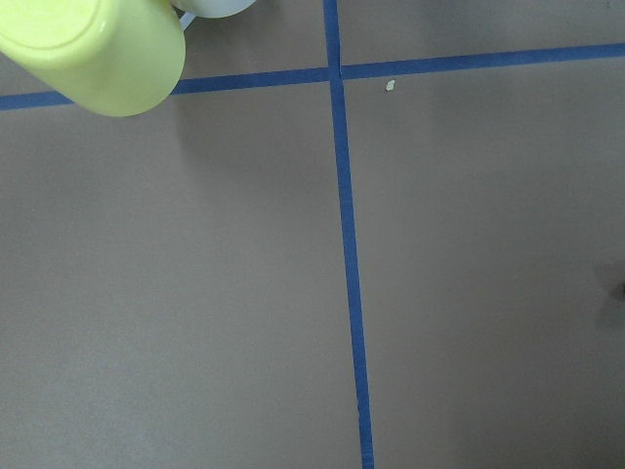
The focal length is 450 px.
Pixel [499, 391]: less than 0.89 metres from camera? Answer: yes
depth of pixel [468, 87]
[m] Answer: 0.337
how far between pixel [379, 46] and pixel [350, 164]
[m] Answer: 0.087
How much distance separates the camera from pixel [375, 160] in m? Answer: 0.341
How far is pixel [478, 270] from me, looking through this camera in m? Answer: 0.356
